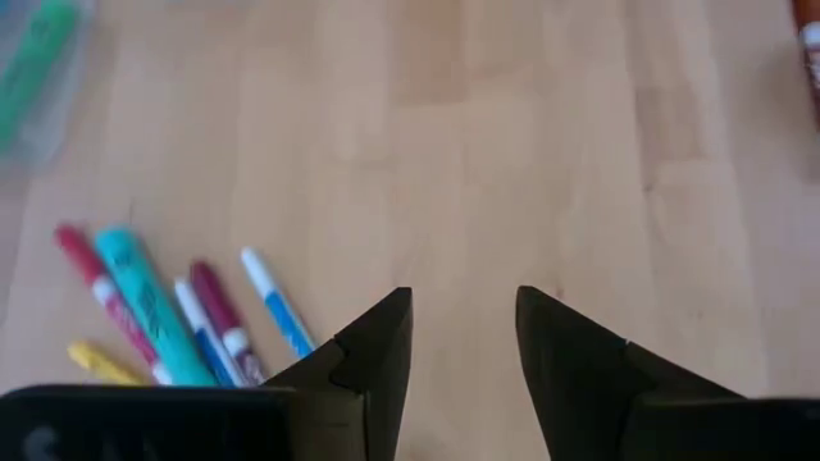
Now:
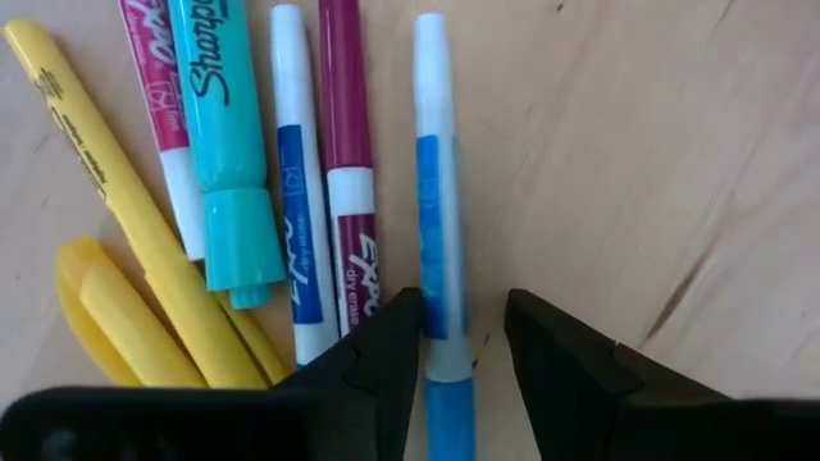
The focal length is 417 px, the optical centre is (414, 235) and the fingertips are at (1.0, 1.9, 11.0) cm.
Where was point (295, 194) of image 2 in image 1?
[213, 357]
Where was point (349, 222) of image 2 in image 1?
[240, 356]
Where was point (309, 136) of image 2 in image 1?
[209, 329]
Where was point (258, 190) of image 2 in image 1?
[196, 363]
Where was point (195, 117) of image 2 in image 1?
[158, 347]
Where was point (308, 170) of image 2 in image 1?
[214, 344]
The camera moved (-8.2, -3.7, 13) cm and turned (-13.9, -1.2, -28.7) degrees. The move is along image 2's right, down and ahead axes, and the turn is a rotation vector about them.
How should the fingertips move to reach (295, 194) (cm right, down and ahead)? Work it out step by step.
Match in image 1: (213, 357)
Lens distortion: small
Corrected for the turn = (213, 357) rotated by (13.9, 1.2, 28.7) degrees = (217, 150)
Disparity in x = 217 - 295 = -78 px
Pixels from centre = 217 - 414 = -197 px
Depth = (focal length * move right - pixels from centre * move ahead) / disparity = (417 * (-8.2) - (-197) * 13) / (-78) = (-3419.4 - (-2561)) / (-78) = -858.4 / (-78) = 11.0 cm
Right of the camera = (x - centre x) * depth / focal length = (295 - 414) * 11.0 / 417 = -3.1 cm
Down from the camera = (y - centre y) * depth / focal length = (194 - 235) * 11.0 / 417 = -1.1 cm
Offset = (right, down, depth) - fingertips = (-3.1, -1.1, 11.0) - (1.0, 1.9, 11.0) = (-4.1, -3.0, 0.0) cm
Between the fingers? no
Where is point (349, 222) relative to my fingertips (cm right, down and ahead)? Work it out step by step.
Match in image 1: (240, 356)
Lens distortion: small
Corrected for the turn = (240, 356) rotated by (13.9, 1.2, 28.7) degrees = (241, 162)
Disparity in x = 241 - 349 = -108 px
Pixels from centre = 241 - 414 = -173 px
Depth = (focal length * move right - pixels from centre * move ahead) / disparity = (417 * (-8.2) - (-173) * 13) / (-108) = (-3419.4 - (-2249)) / (-108) = -1170.4 / (-108) = 10.8 cm
Right of the camera = (x - centre x) * depth / focal length = (349 - 414) * 10.8 / 417 = -1.7 cm
Down from the camera = (y - centre y) * depth / focal length = (222 - 235) * 10.8 / 417 = -0.3 cm
Offset = (right, down, depth) - fingertips = (-1.7, -0.3, 10.8) - (1.0, 1.9, 11.0) = (-2.7, -2.2, -0.2) cm
Between the fingers? no
